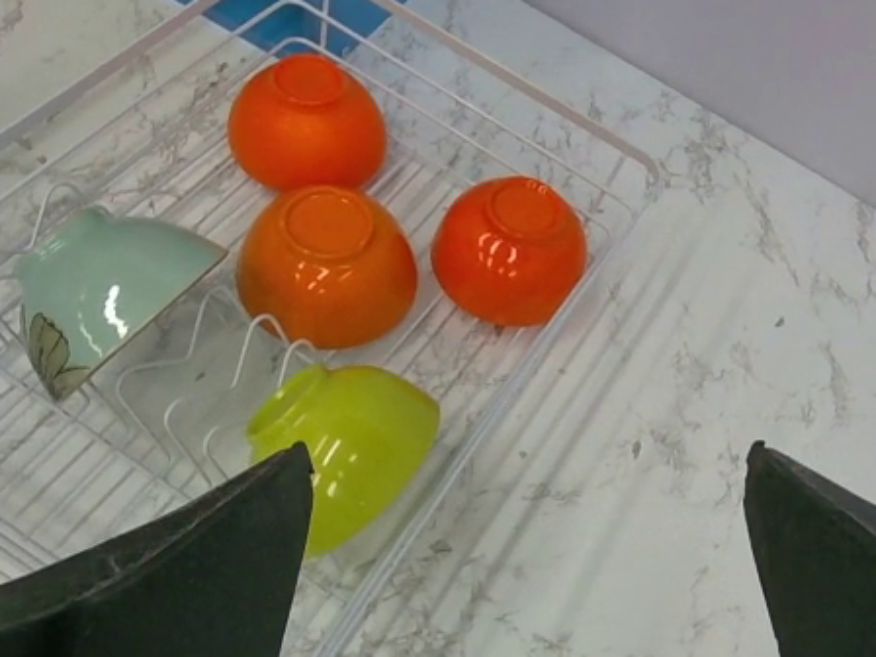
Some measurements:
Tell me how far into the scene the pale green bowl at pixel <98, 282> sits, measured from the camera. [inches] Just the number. 14.4
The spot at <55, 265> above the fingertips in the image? yes
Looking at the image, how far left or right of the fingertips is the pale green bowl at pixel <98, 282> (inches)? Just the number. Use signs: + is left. 8.2
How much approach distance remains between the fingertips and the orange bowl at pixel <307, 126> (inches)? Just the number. 14.6
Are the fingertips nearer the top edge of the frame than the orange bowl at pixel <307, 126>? no
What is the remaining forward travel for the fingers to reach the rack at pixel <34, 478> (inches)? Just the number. 6.0
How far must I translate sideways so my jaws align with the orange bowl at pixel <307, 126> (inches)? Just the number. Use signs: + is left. 5.8
